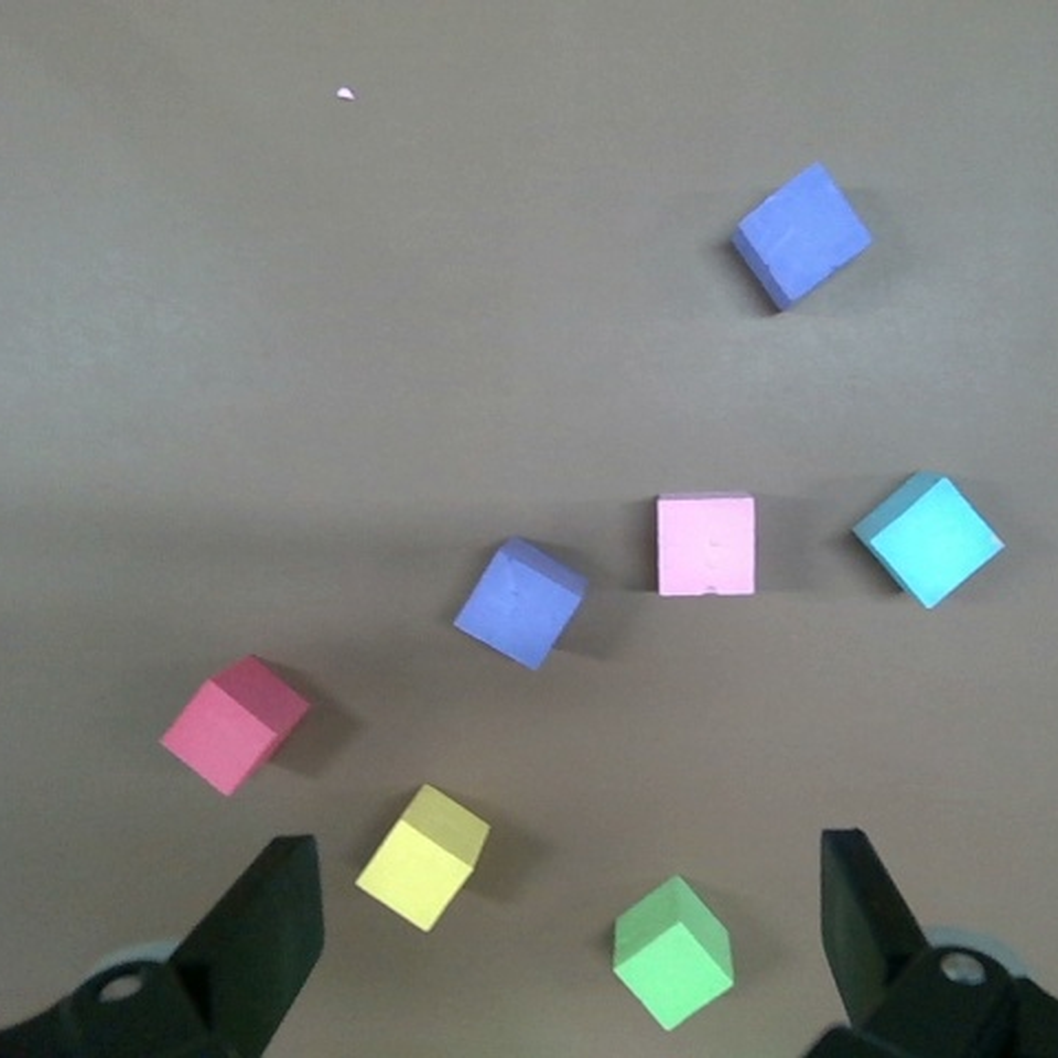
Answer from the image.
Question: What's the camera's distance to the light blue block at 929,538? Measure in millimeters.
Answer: It's roughly 527 millimeters from the lens.

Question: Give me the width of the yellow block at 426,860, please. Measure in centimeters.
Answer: Close to 6.0 centimeters.

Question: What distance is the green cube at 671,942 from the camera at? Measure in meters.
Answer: Approximately 0.575 meters.

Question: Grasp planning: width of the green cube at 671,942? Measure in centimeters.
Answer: 7.9 centimeters, roughly.

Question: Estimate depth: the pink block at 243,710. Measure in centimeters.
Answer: 56.3 centimeters, roughly.

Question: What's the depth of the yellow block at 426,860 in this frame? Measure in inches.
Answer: The yellow block at 426,860 sits about 22.6 inches away.

